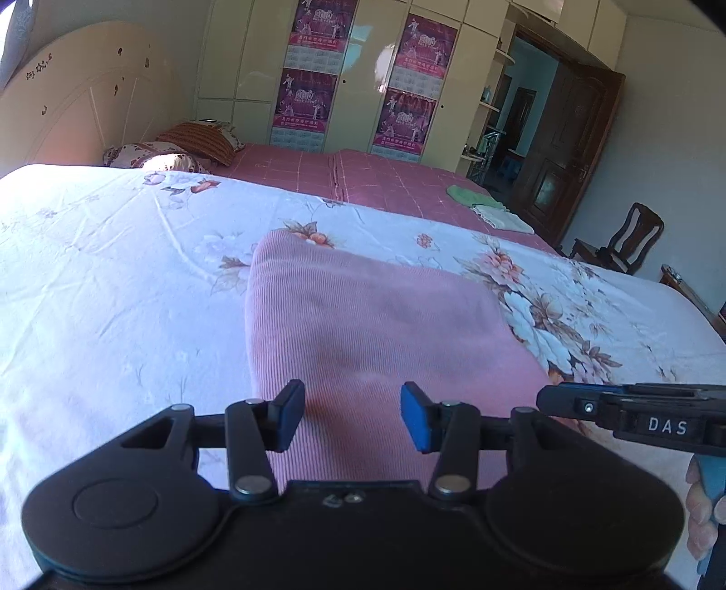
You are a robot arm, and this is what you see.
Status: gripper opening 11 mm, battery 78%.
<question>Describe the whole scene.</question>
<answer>A pink ribbed garment or cloth lies on a white sheet printed with flowers, with a black gripper in the foreground. Behind it are a reddish-pink bed cover, some pillows and pale cabinets with purple posters on them. On the right, a dark wooden door stands open and a wooden chair is near the wall.</answer>
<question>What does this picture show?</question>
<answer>A black gripper with blue-tipped fingers is in front of a pink piece of fabric lying on a white floral sheet in a bedroom.</answer>
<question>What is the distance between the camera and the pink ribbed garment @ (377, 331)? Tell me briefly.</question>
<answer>Approximately 9in.</answer>
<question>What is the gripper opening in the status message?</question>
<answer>The gripper opening is 11 mm.</answer>
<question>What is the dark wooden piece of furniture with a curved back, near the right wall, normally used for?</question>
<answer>It is a chair, used for sitting on.</answer>
